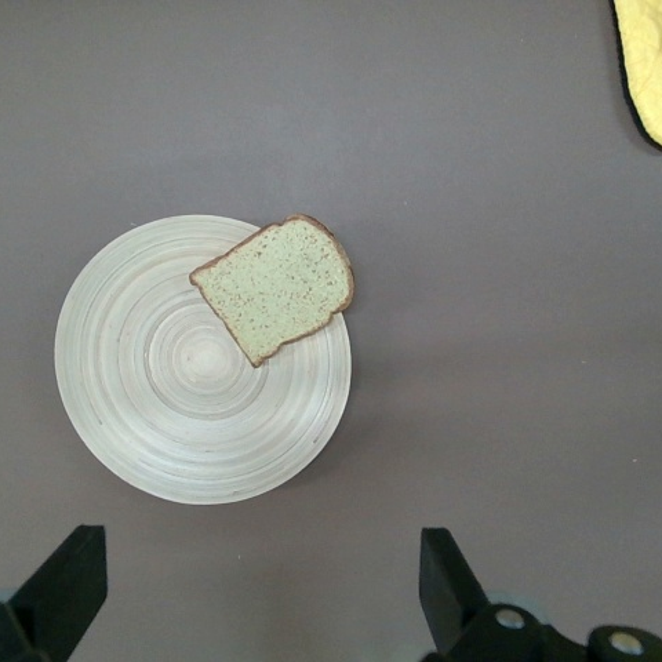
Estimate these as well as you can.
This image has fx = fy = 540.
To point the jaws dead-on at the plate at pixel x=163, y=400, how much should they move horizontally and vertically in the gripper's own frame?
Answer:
left: 13.6 cm and down: 4.2 cm
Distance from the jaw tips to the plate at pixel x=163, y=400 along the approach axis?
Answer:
40.7 cm
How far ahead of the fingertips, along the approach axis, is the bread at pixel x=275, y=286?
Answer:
35.6 cm
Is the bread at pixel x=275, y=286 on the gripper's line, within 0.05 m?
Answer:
no
